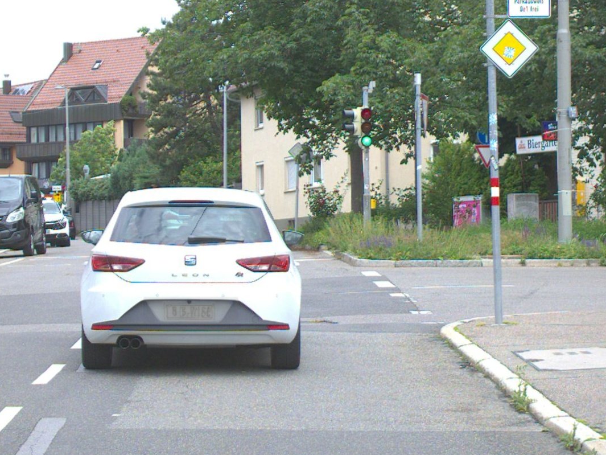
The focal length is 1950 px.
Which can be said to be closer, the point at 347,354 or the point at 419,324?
the point at 347,354

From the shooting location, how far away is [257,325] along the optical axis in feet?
47.3

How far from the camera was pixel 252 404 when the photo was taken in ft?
44.0

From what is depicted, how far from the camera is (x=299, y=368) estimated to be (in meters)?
14.9

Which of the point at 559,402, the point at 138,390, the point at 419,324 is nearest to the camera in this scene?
the point at 559,402

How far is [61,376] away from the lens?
15016 millimetres

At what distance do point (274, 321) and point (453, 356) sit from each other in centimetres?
297

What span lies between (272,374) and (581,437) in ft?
14.3

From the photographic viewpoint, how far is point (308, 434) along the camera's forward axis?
11.8 m

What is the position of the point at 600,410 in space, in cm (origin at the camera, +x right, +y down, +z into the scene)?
(189, 116, 1248)

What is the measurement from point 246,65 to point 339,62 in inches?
97.8

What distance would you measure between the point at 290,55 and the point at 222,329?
32.2m

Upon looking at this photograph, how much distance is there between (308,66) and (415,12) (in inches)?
117

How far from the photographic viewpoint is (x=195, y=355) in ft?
48.0

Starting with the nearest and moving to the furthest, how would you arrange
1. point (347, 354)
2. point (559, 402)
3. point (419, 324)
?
point (559, 402) < point (347, 354) < point (419, 324)

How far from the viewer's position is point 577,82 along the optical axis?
34.7 meters

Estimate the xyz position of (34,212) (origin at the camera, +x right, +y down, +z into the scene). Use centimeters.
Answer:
(-625, -34, 4524)

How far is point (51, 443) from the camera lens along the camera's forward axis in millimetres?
11283

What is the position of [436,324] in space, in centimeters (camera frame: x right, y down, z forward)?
(141, 101, 2066)

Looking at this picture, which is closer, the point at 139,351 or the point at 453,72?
the point at 139,351

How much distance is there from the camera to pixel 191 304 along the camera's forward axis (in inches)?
556

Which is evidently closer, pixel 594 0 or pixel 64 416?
pixel 64 416

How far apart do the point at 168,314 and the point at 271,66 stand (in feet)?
107
